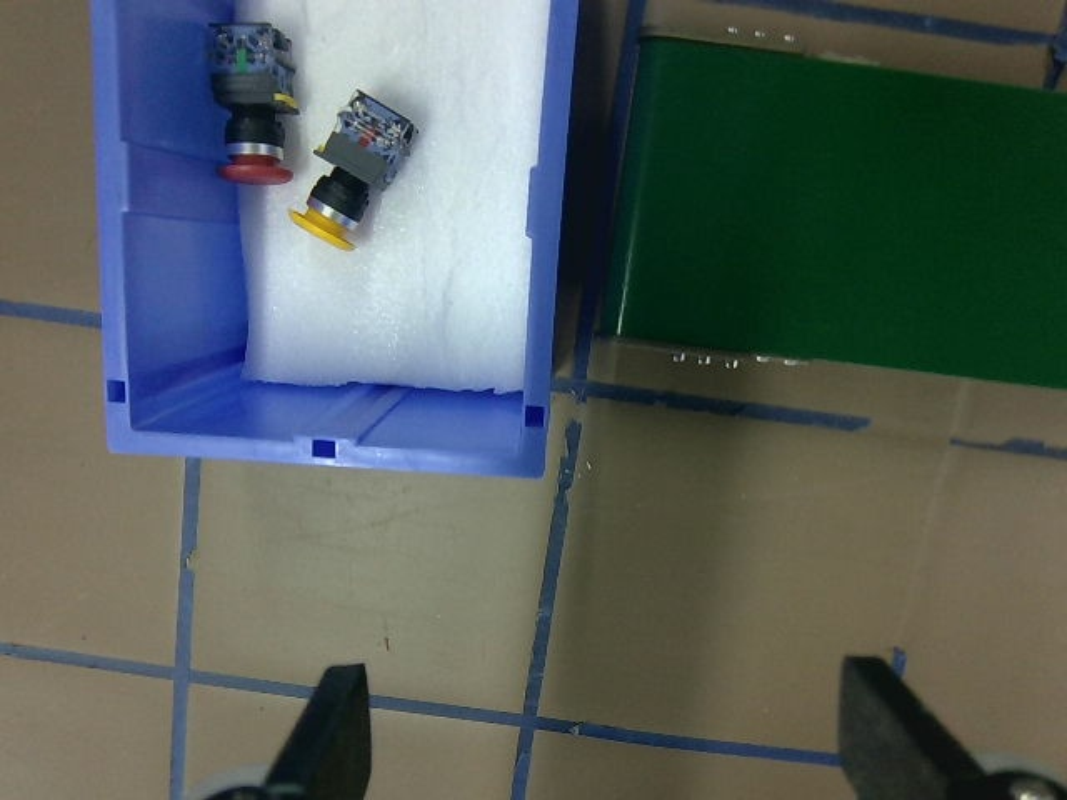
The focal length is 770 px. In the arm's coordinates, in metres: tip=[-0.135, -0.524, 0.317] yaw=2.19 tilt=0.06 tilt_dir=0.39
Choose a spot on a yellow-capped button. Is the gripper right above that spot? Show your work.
Yellow-capped button: pixel (347, 165)
Going straight down, the gripper lands at: (568, 402)
Gap right in the picture ≈ -0.114 m
Gap up in the picture ≈ 0.139 m
Picture right, in the arm's axes = (cos(yaw), sin(yaw)) = (cos(2.19), sin(2.19)) = (-0.580, 0.814)
Picture up, in the arm's axes = (-sin(yaw), cos(yaw)) = (-0.814, -0.580)
Move = gap right × picture right + gap up × picture up = -0.114 × (-0.580, 0.814) + 0.139 × (-0.814, -0.580) = (-0.047, -0.173) m
Target = tip + move = (-0.135, -0.524) + (-0.047, -0.173) = (-0.182, -0.697) m
Length of the move = √((-0.047)² + (-0.173)²) = 0.179 m
Lined up (within 0.02 m)? 0.179 ≥ 0.02, so no
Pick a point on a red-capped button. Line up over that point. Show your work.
Red-capped button: pixel (255, 119)
Going straight down, the gripper lands at: (568, 402)
Gap right in the picture ≈ -0.162 m
Gap up in the picture ≈ 0.165 m
Picture right, in the arm's axes = (cos(yaw), sin(yaw)) = (cos(2.19), sin(2.19)) = (-0.580, 0.814)
Picture up, in the arm's axes = (-sin(yaw), cos(yaw)) = (-0.814, -0.580)
Move = gap right × picture right + gap up × picture up = -0.162 × (-0.580, 0.814) + 0.165 × (-0.814, -0.580) = (-0.040, -0.228) m
Target = tip + move = (-0.135, -0.524) + (-0.040, -0.228) = (-0.175, -0.752) m
Length of the move = √((-0.040)² + (-0.228)²) = 0.231 m
Lined up already (within 0.02 m)? 0.231 ≥ 0.02, so no
